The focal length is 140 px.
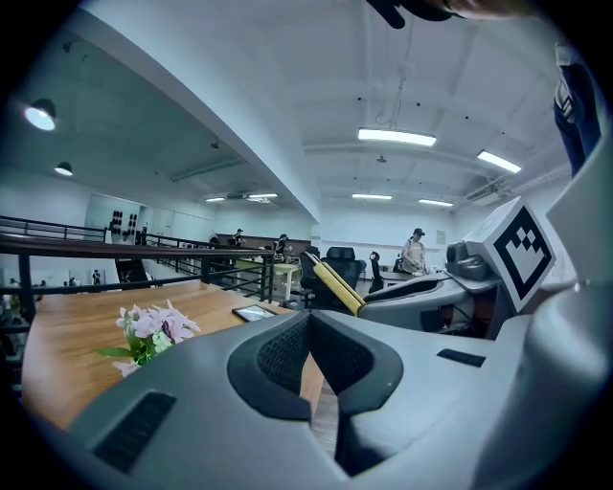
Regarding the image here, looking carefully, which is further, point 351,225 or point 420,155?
point 351,225

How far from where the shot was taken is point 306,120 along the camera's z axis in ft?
7.904

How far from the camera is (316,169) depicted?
4179 millimetres

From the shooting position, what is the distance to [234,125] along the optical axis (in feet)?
3.732

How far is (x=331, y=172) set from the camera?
4.269 m

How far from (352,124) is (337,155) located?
1001 millimetres

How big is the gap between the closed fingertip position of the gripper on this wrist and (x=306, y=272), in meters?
2.517

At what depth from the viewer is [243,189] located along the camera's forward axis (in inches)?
227.13

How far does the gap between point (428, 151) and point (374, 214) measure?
10.027 ft

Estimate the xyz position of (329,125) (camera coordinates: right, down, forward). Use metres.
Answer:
(0.464, -2.446, 2.519)

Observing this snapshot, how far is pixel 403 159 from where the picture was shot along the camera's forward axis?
3056mm

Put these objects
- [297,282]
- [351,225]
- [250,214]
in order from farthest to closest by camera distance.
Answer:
[250,214] → [351,225] → [297,282]

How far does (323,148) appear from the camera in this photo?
315.3 centimetres

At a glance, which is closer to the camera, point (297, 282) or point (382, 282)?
point (382, 282)

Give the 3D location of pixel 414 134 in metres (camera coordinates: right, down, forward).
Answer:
(1.583, -1.616, 1.557)

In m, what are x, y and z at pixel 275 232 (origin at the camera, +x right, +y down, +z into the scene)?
(-1.353, -0.454, 5.962)

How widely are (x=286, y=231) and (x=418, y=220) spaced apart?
211.71 inches

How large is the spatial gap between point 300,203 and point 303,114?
193.2 centimetres

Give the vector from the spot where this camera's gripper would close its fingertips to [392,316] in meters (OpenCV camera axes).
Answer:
(0.070, 0.014, 0.004)

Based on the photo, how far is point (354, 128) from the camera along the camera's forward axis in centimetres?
249.7

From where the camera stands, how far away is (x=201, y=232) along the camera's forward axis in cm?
587.7

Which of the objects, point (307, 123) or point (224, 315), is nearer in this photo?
point (224, 315)

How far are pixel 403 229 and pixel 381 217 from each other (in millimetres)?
995

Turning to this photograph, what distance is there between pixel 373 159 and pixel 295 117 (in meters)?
2.212

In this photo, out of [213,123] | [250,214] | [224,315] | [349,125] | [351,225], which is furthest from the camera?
[250,214]

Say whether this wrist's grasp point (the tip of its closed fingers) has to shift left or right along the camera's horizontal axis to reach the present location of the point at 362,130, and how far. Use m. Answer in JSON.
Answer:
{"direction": "right", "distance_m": 0.799}

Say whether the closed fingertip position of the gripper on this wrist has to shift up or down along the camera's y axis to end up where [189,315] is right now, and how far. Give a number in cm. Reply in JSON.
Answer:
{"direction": "down", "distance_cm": 26.1}
